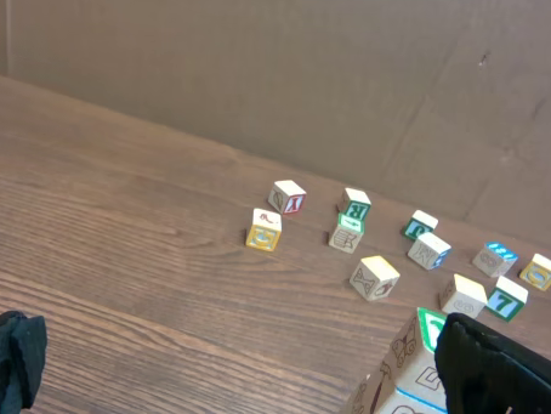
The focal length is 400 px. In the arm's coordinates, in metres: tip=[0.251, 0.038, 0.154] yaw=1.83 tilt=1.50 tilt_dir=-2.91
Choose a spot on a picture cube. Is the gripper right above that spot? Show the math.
Picture cube: pixel (263, 236)
Spot straight below the gripper: below the image
Gap right in the image ≈ 0.083 m
Gap up in the image ≈ 0.265 m
Image right, in the arm's axes = (cos(yaw), sin(yaw)) = (cos(1.83), sin(1.83)) = (-0.256, 0.967)
Image up, in the arm's axes = (-sin(yaw), cos(yaw)) = (-0.967, -0.256)
Move = gap right × image right + gap up × image up = 0.083 × (-0.256, 0.967) + 0.265 × (-0.967, -0.256) = (-0.278, 0.012) m
Goal = tip + move = (0.251, 0.038) + (-0.278, 0.012) = (-0.027, 0.050) m
Distance to move = √((-0.278)² + 0.012²) = 0.278 m
Lined up (within 0.02 m)? 0.278 ≥ 0.02, so no
